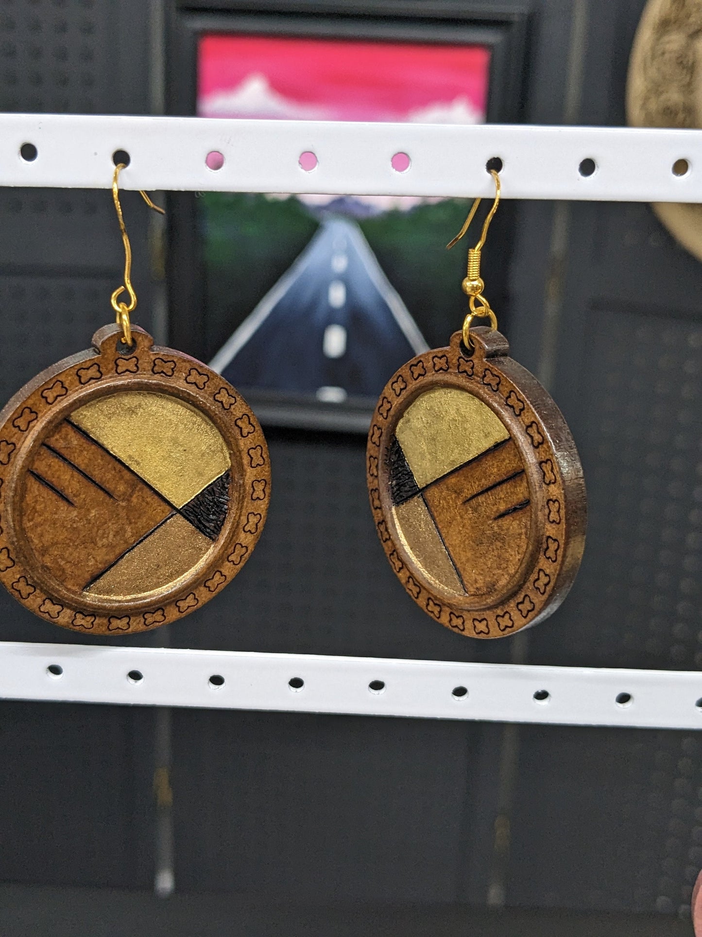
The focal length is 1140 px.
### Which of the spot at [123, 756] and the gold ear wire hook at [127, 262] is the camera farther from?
The spot at [123, 756]

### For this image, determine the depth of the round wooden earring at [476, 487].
175 mm

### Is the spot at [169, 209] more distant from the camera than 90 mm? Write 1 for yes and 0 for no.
1

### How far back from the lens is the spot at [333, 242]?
219 mm

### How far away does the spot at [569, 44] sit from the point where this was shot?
205 mm

